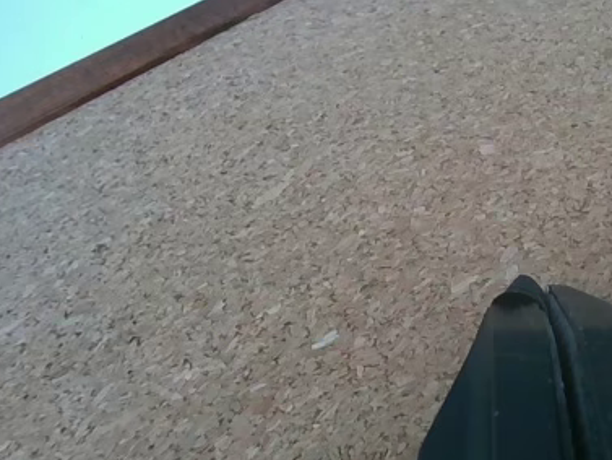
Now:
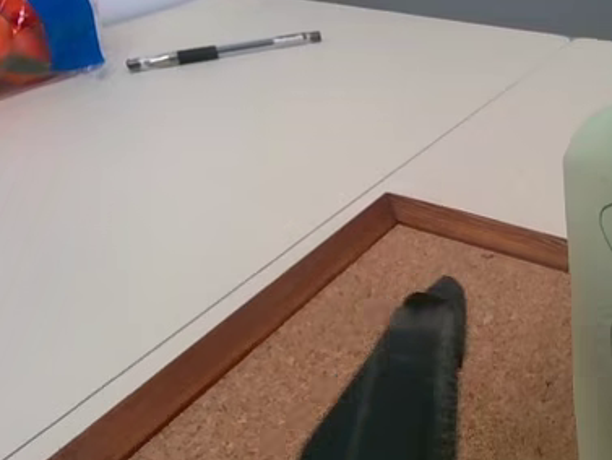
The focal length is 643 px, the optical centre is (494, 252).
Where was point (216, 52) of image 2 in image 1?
out of view
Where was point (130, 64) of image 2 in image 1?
out of view
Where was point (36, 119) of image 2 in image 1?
out of view
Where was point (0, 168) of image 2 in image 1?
out of view
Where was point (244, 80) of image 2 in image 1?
out of view
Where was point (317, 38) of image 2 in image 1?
out of view
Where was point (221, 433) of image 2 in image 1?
out of view
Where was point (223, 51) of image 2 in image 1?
out of view
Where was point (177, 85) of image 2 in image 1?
out of view
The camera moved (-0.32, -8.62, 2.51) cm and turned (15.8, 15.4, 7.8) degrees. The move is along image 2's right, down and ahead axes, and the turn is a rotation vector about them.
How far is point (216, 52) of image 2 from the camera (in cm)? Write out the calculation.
In image 1: out of view, so can't triangulate
Estimated depth ≈ 49.9 cm
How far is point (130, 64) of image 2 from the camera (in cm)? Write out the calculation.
In image 1: out of view, so can't triangulate
Estimated depth ≈ 47.4 cm
